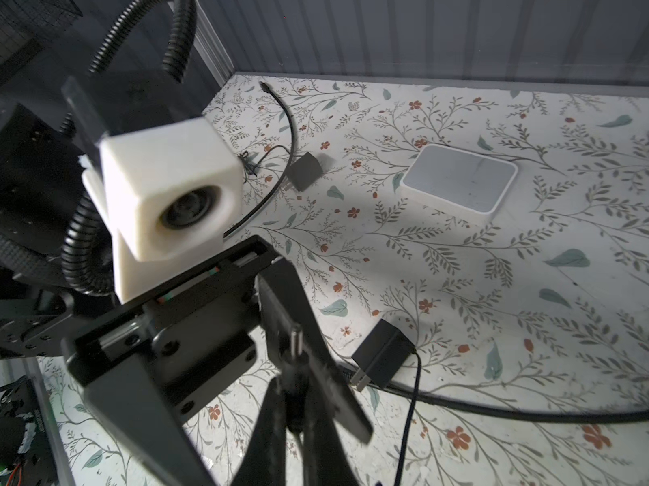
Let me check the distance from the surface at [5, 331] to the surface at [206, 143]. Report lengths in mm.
Around 200 millimetres, point to point.
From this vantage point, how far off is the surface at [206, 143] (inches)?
Roughly 3.0 inches from the viewpoint.
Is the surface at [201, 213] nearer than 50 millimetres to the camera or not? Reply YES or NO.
NO.
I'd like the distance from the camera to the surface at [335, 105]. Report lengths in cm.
Its depth is about 49.2 centimetres.
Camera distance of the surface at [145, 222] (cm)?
Close to 7.0 centimetres.
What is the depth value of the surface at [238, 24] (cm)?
Somewhere near 59.4 centimetres.
